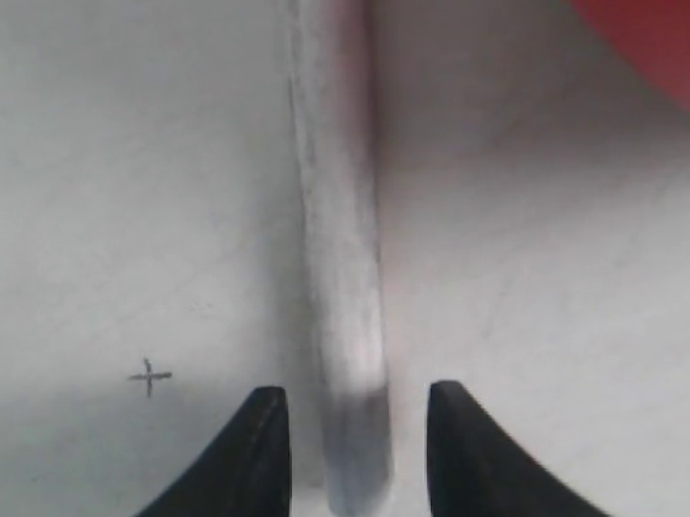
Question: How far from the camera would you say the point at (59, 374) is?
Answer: Around 146 mm.

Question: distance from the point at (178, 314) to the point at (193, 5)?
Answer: Around 62 mm.

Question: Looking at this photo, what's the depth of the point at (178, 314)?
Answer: Around 137 mm.

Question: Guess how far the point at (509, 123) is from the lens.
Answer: Around 115 mm.

